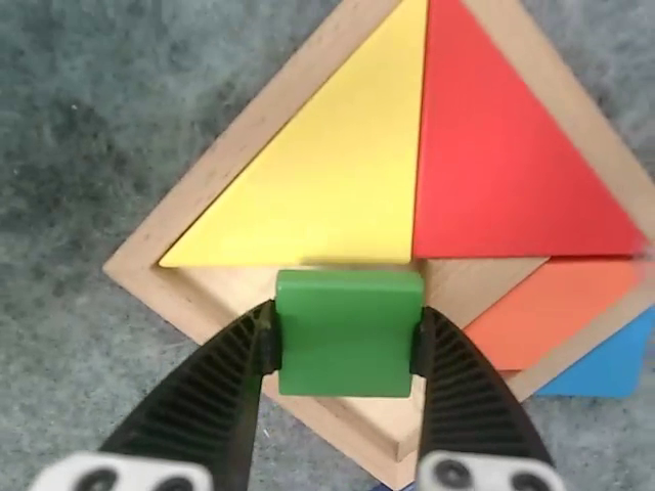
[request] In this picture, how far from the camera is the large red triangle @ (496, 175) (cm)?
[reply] About 12.0 centimetres.
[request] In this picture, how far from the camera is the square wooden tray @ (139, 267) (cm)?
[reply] About 12.9 centimetres.
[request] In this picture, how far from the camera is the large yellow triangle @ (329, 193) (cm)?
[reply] About 12.1 centimetres.
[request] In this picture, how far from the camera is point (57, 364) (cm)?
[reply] About 14.7 centimetres.
